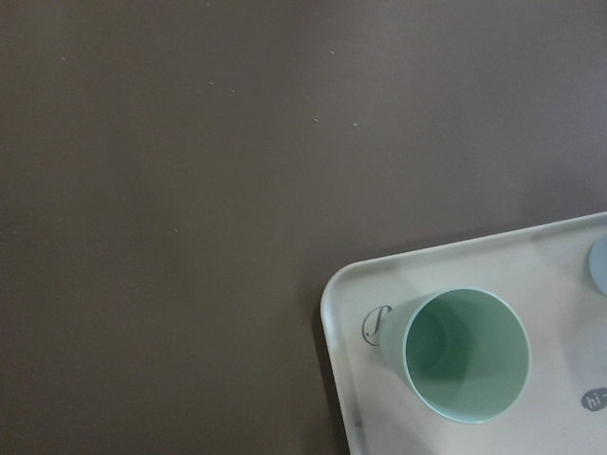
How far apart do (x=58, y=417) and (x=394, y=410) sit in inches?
9.19

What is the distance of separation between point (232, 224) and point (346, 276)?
0.305ft

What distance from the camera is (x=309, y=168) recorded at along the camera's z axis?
34.3 cm

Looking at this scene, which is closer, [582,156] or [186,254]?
[186,254]

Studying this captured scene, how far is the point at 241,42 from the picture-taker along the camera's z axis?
1.147ft

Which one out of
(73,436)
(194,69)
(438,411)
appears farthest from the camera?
(194,69)

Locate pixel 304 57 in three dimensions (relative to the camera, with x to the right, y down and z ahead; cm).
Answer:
(0.1, -13.9, 35.5)

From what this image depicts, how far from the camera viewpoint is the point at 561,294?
354mm

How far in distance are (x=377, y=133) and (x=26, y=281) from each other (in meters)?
0.280

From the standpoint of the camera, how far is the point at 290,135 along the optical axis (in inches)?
13.55

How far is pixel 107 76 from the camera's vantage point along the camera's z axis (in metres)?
0.332

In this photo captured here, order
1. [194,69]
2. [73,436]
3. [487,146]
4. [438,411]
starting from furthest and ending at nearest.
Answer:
[487,146] > [194,69] > [73,436] > [438,411]

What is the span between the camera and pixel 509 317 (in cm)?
26.1

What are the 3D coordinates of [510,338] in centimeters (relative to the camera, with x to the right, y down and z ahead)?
(12.5, 6.6, 26.7)

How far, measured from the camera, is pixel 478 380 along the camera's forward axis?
28.6cm

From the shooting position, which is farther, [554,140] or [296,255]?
[554,140]

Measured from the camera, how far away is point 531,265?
1.160ft

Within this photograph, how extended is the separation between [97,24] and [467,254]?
0.337 metres

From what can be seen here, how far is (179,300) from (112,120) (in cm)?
14.2

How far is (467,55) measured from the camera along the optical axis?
1.228ft

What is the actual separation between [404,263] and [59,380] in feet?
0.847

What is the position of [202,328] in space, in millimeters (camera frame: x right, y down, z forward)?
(-73, 70, 316)

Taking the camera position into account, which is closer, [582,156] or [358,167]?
[358,167]
